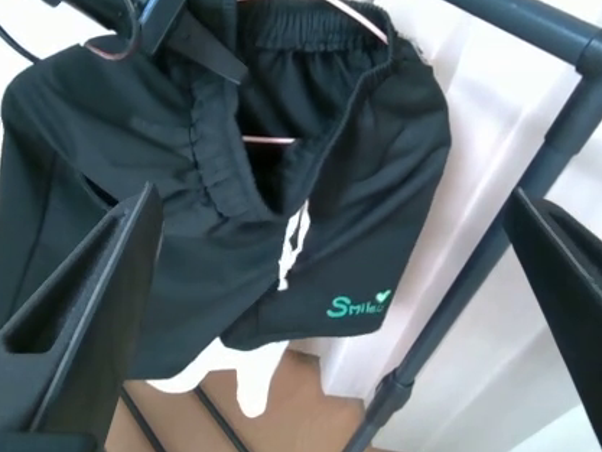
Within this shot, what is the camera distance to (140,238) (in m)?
0.129

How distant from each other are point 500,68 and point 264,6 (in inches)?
16.58

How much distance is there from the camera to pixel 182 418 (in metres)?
1.208

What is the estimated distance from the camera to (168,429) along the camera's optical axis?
1.177 metres

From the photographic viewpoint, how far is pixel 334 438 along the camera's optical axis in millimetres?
1271

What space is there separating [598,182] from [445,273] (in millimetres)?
359

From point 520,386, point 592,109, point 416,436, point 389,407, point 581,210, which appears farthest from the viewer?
point 416,436

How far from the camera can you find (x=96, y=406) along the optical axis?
0.097 metres

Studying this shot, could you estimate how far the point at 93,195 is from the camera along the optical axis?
37.5 cm

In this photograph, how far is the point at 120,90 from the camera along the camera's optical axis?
0.331m

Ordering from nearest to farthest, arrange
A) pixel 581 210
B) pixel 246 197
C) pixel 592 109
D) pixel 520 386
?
pixel 592 109 < pixel 246 197 < pixel 581 210 < pixel 520 386

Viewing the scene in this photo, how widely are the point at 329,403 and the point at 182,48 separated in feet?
4.005

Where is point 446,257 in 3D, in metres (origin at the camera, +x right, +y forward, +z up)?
(0.281, 0.901, -0.060)

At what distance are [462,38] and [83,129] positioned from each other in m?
0.559

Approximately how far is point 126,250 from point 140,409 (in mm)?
1228

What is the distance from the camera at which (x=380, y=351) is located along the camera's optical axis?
1.155 m

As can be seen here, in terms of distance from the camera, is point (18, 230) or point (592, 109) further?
point (18, 230)

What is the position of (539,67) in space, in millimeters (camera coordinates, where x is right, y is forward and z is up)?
(325, 634, 217)

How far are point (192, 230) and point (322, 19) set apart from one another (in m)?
0.206

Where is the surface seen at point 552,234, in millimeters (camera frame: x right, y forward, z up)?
(65, 121, -2)

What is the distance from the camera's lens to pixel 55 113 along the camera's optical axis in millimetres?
314

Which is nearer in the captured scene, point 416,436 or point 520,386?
point 520,386

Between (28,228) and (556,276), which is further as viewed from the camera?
(28,228)
